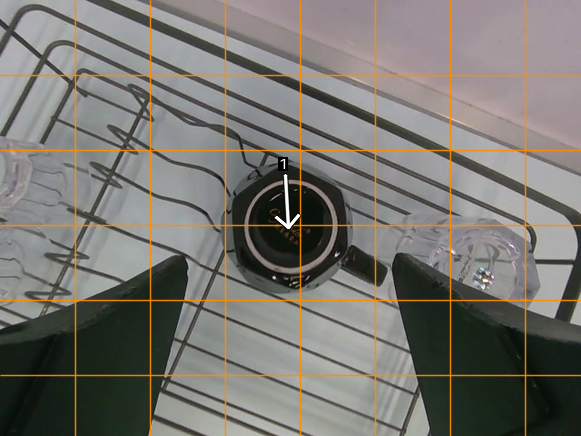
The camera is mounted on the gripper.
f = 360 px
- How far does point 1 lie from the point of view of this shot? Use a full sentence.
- Along the camera's viewing axis, point 1 is 0.181 metres out.
